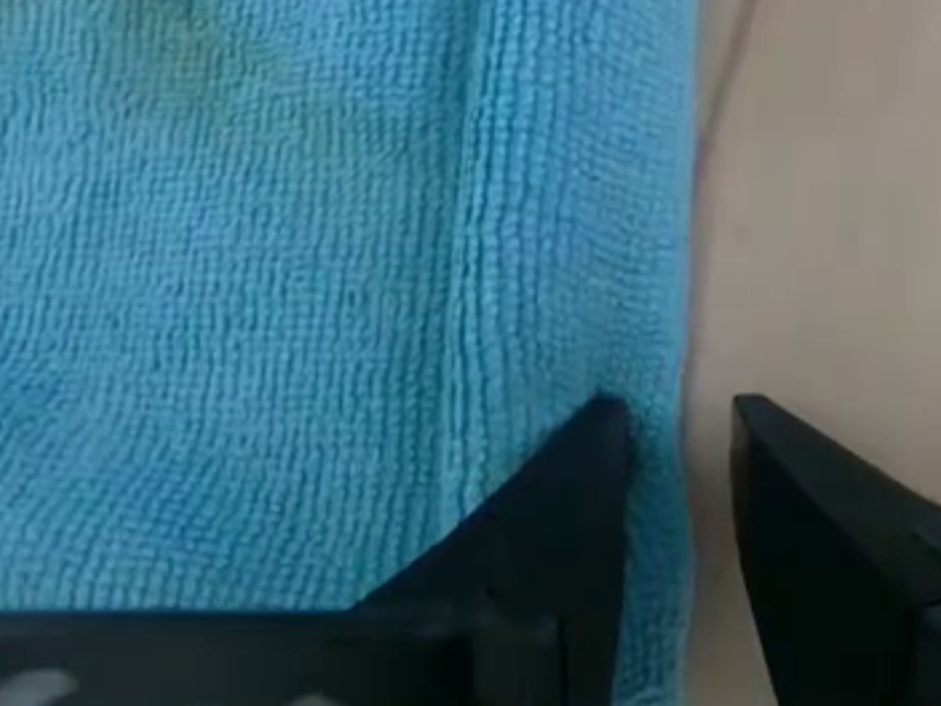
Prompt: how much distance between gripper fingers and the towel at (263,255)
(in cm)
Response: 5.9 cm

